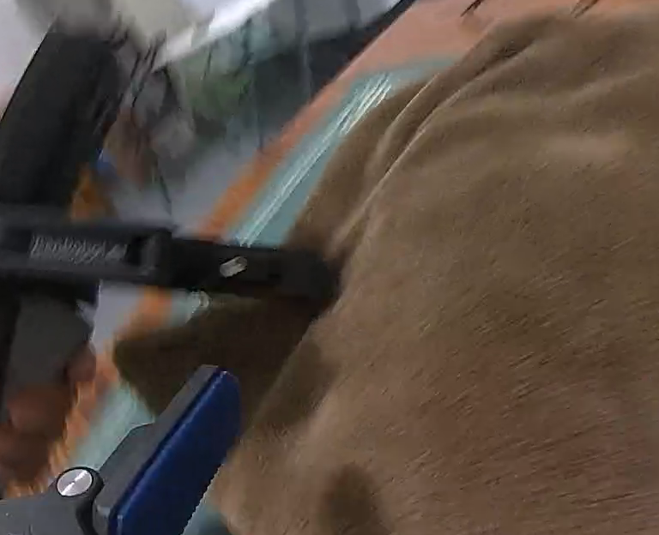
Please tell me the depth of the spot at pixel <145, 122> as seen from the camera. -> 2.92 m.
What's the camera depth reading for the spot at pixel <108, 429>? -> 0.34 m.
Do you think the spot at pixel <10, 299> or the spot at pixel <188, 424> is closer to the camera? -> The spot at pixel <188, 424>.
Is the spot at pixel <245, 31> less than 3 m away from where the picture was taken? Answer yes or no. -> Yes.
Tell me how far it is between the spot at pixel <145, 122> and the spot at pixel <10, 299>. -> 3.04 m.
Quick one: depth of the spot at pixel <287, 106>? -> 2.66 m.
